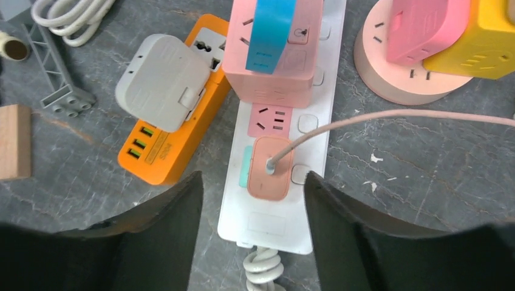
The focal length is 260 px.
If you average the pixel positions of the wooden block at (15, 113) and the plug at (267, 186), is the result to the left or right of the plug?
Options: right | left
left
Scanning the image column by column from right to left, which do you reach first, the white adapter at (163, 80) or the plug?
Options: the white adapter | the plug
the plug
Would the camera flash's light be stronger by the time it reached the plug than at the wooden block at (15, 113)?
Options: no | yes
yes
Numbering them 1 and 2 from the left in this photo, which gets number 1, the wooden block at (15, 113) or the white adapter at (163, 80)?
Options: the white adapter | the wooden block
the wooden block
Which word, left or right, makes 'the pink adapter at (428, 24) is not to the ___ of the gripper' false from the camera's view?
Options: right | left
right
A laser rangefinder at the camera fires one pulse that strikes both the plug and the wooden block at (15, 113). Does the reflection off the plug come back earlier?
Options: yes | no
yes
